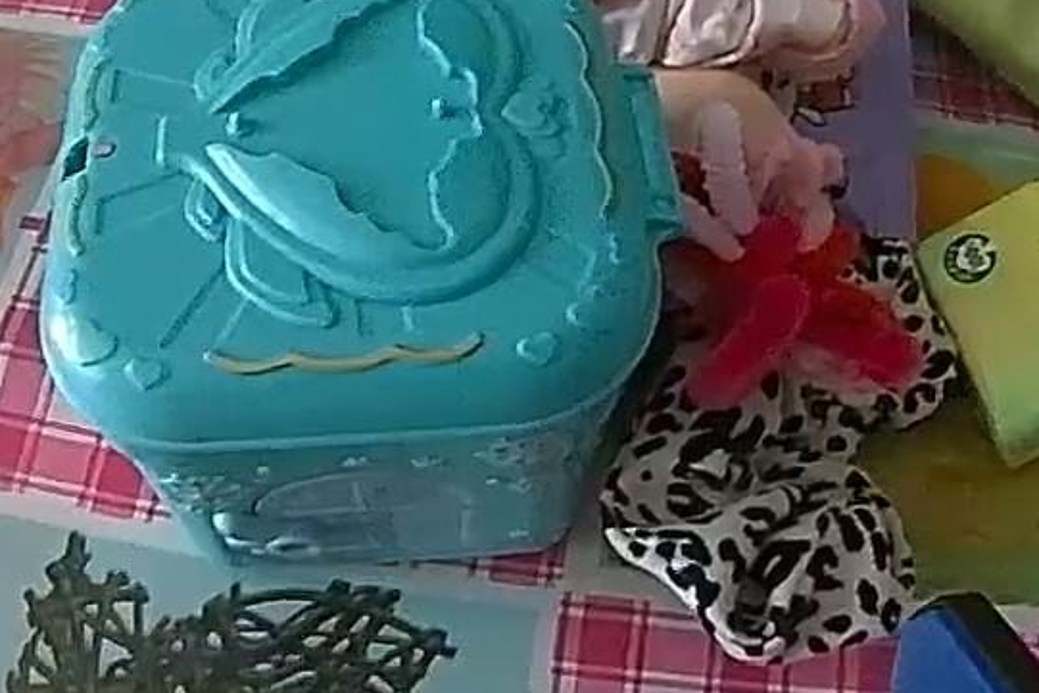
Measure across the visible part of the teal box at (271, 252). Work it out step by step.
True size ≈ 7.8 cm
Endpoints: (48, 252), (655, 252)
Apparent size = 655 − 48 = 607 px
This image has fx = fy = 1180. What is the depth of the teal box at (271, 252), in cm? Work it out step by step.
Distance = focal length × true size / apparent size = 1180 × 7.8 / 607 = 15.2 cm
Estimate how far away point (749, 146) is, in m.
0.17
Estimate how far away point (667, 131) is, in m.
0.16
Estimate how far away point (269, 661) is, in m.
0.20
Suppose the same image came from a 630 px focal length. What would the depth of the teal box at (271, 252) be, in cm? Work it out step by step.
Distance = focal length × true size / apparent size = 630 × 7.8 / 607 = 8.1 cm
